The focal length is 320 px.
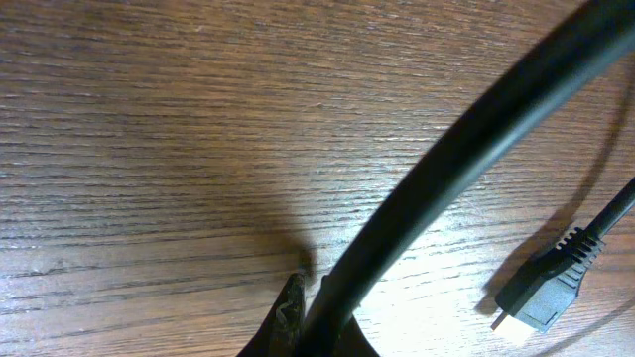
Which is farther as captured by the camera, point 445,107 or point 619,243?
point 619,243

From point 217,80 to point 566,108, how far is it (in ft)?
0.354

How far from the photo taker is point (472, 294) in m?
0.126

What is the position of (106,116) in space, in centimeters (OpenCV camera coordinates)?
(-4.7, -1.4, 7.0)

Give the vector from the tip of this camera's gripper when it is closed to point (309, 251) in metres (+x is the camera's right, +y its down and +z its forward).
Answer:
(-0.002, -0.012, 0.002)

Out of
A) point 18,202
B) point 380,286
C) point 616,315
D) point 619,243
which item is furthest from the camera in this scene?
point 616,315

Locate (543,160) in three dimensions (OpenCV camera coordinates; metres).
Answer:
(0.077, -0.007, 0.110)

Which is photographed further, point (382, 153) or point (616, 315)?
point (616, 315)

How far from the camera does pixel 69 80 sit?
0.066m

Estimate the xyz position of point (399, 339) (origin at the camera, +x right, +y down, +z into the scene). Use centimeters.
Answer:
(3.1, 6.3, 12.5)

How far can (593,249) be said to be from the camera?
123 mm

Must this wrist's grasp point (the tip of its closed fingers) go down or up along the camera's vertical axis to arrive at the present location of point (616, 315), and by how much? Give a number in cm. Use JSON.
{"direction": "down", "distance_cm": 3.7}

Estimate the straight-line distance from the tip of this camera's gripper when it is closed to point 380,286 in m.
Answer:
0.028

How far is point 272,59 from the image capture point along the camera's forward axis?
7.5 centimetres

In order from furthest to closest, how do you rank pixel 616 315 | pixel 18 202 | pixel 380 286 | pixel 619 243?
pixel 616 315 → pixel 619 243 → pixel 380 286 → pixel 18 202

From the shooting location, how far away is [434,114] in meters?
0.092

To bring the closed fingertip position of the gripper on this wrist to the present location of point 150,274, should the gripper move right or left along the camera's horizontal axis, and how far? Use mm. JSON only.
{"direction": "left", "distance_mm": 45}

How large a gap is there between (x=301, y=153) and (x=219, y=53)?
31 millimetres

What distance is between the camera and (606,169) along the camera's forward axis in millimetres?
121

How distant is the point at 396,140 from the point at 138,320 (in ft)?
0.295

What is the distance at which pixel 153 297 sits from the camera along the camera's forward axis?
0.294 ft

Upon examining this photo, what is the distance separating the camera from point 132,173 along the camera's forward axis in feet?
0.249

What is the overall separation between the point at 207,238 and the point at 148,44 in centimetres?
4.9

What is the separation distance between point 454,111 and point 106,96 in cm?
8.8

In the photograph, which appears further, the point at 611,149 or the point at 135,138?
the point at 611,149

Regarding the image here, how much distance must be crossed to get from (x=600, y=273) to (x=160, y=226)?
0.603ft

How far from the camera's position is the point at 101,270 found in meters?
0.083
